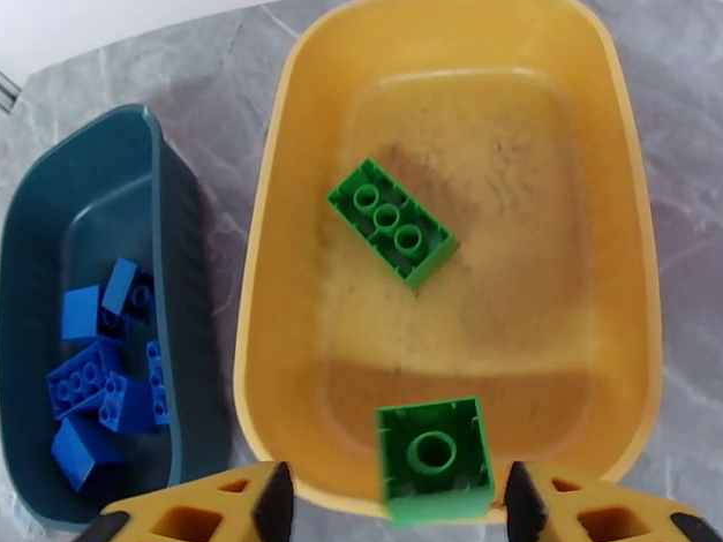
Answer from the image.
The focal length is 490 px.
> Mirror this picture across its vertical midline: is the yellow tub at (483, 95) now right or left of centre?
left
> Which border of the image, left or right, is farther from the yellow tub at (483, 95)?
left
